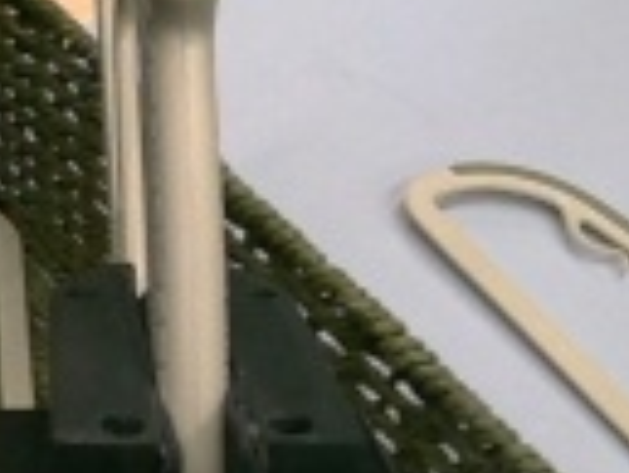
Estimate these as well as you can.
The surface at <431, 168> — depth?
18.4 inches

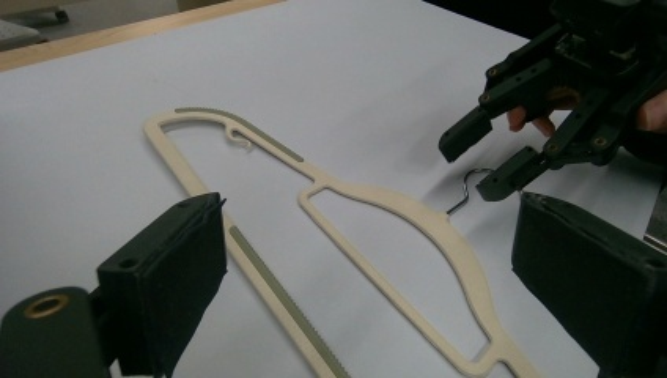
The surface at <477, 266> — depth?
8.4 inches

